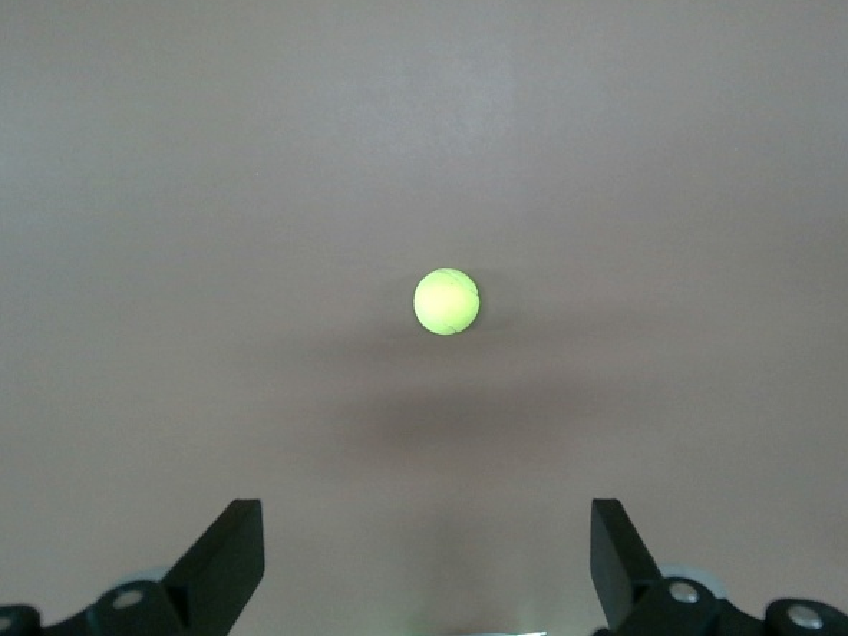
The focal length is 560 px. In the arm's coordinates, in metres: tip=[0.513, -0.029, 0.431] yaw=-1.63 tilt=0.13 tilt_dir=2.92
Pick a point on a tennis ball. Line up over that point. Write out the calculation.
Tennis ball: at (448, 292)
Going straight down, the gripper lands at: (461, 275)
Gap right in the image ~ -0.012 m
Gap up in the image ~ -0.013 m
Image right, in the arm's axes = (cos(yaw), sin(yaw)) = (cos(-1.63), sin(-1.63)) = (-0.059, -0.998)
Image up, in the arm's axes = (-sin(yaw), cos(yaw)) = (0.998, -0.059)
Move = gap right * image right + gap up * image up = -0.012 * (-0.059, -0.998) + (-0.013) * (0.998, -0.059) = (-0.012, 0.013) m
New position = tip + move = (0.513, -0.029) + (-0.012, 0.013) = (0.501, -0.016) m
Distance to move = sqrt((-0.012)**2 + 0.013**2) = 0.018 m
Lined up already (within 0.02 m)? 0.018 < 0.02, so yes
